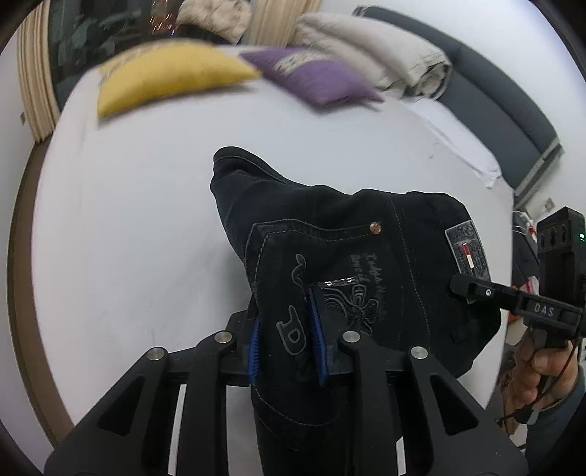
Question: Pick the farther one: the yellow pillow located at (168,77) or the surface at (168,234).
Answer: yellow pillow located at (168,77)

Question: how about the white bed located at (128,219), is it farther than 10 centimetres from the camera
Answer: yes

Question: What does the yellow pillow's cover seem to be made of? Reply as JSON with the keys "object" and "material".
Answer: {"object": "yellow pillow", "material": "fabric"}

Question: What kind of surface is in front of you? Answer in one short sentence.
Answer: It is a bed with a plain white cover.

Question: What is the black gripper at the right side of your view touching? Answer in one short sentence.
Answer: It is touching a dark piece of clothing.

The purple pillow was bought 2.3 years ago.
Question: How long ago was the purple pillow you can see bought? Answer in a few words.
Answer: 2.3 years ago

